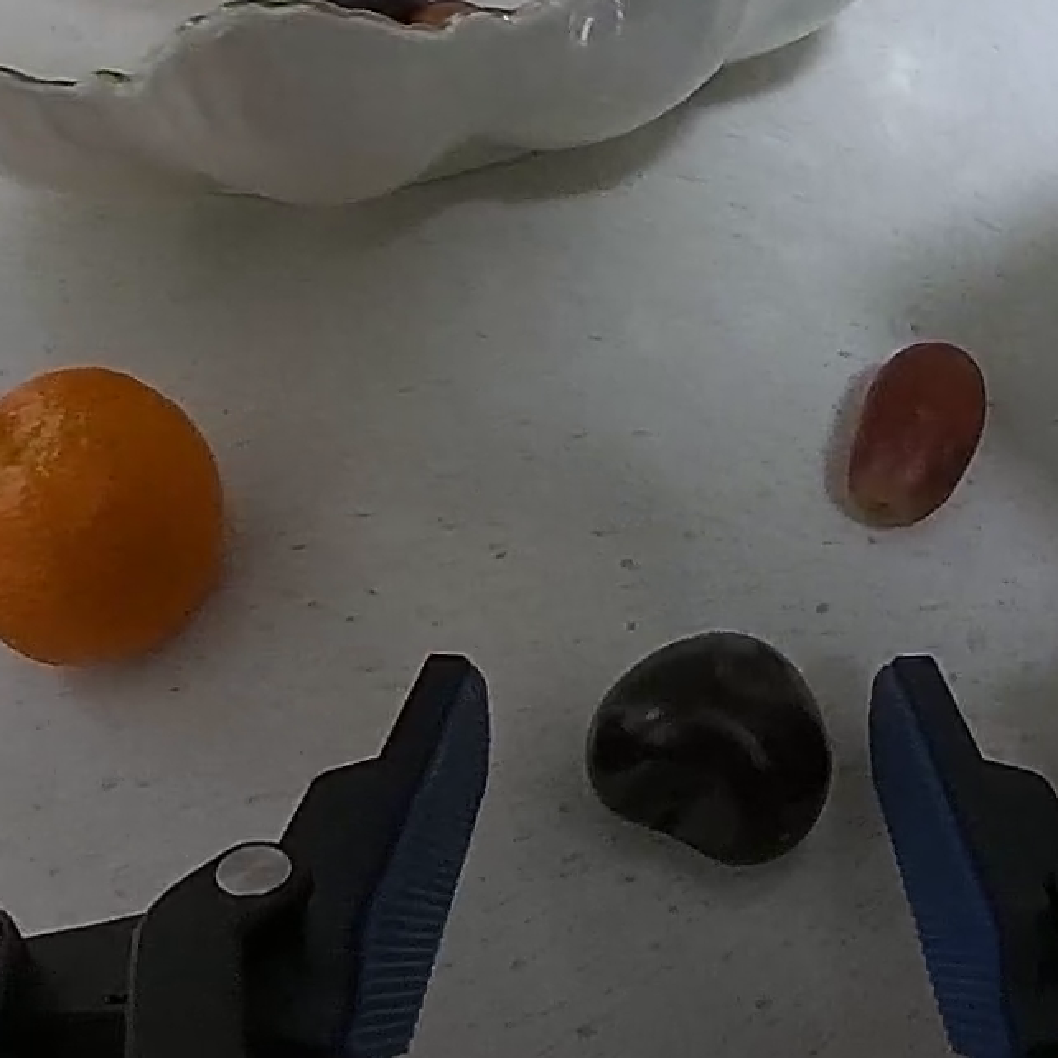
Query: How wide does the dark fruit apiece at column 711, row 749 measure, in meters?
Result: Maybe 0.03m.
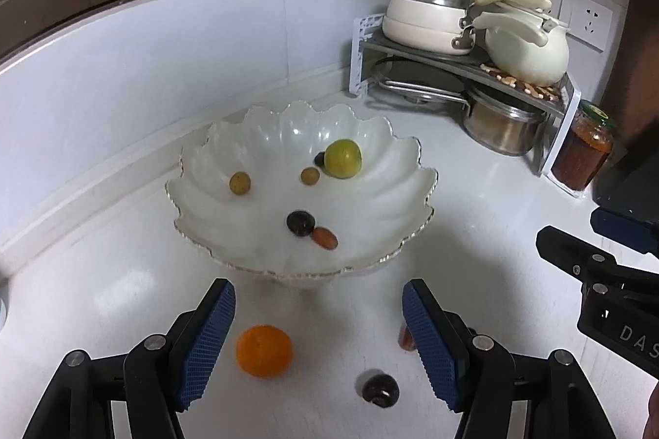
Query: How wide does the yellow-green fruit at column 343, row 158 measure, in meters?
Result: Maybe 0.05m.
